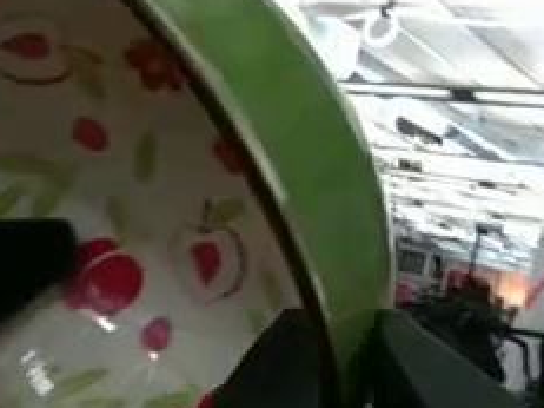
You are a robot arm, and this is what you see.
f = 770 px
Q: In three-dimensional space, how far apart are point (260, 116) and point (60, 253)? Give it in cm.
A: 9.7
Q: Point (493, 88): more than 300 cm from the lens or not? Answer yes or no.
A: Yes.
Q: Estimate how far from the lens point (483, 201) is. Give it in cm.
A: 518.8
